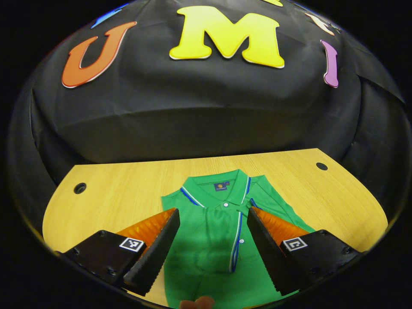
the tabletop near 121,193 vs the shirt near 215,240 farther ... The tabletop
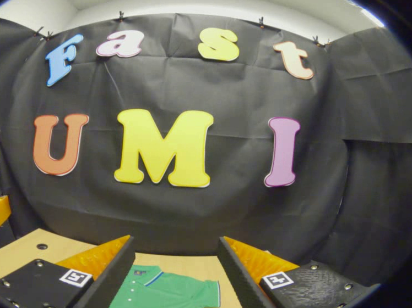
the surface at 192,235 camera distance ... 0.656 m
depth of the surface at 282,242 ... 0.726 m
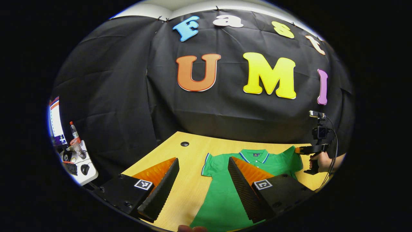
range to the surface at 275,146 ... 0.505 m
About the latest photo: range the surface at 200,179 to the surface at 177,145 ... 0.287 m
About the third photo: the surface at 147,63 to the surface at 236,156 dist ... 0.919 m
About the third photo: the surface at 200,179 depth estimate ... 0.318 m
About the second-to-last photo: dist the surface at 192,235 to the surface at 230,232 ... 0.164 m
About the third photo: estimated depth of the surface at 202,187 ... 0.281 m
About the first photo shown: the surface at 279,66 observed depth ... 0.283 m
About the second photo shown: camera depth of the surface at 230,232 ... 0.683 m
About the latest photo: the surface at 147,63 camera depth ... 0.586 m
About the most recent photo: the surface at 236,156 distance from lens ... 0.464 m
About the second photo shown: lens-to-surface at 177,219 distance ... 0.650 m
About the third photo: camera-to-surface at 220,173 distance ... 0.352 m
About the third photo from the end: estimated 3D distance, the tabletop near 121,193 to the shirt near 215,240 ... 0.251 m
